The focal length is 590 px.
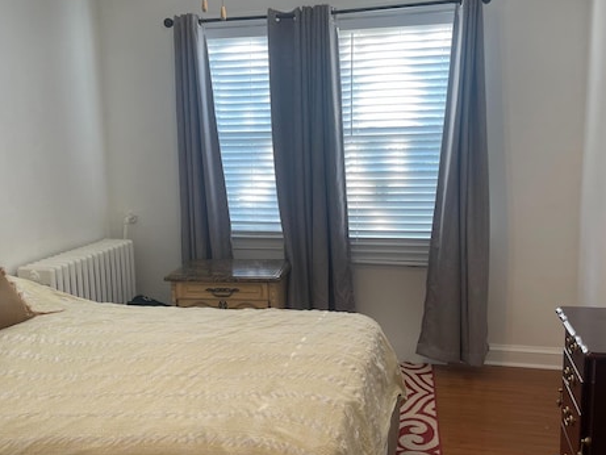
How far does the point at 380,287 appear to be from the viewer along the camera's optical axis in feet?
12.8

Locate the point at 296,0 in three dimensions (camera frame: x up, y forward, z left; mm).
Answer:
(1439, 3728, 44)

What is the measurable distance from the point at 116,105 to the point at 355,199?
179cm

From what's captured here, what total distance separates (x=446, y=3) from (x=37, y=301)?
9.14 ft

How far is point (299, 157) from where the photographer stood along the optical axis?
3.66 metres

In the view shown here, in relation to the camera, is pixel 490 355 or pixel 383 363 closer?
pixel 383 363

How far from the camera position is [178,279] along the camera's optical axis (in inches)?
134

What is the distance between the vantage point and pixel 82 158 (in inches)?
150

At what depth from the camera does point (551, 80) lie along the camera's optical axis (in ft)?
11.5

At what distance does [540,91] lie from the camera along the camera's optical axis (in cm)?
354

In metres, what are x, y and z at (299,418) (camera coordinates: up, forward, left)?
(-0.52, 1.60, 0.01)

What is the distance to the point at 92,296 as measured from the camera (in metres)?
3.45

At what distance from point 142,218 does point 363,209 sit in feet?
5.12

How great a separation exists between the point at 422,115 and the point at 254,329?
194 cm

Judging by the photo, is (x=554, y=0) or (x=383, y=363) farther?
(x=554, y=0)

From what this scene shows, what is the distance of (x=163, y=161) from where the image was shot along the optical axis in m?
4.04

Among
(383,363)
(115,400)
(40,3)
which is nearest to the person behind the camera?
(115,400)

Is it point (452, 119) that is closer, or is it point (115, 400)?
point (115, 400)

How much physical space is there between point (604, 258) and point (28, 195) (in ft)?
10.1

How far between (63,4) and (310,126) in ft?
5.71

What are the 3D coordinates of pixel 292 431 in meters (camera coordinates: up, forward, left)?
(-0.53, 1.53, 0.03)

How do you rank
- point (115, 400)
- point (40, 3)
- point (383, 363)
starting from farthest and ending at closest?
1. point (40, 3)
2. point (383, 363)
3. point (115, 400)

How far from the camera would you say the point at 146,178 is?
13.4 ft
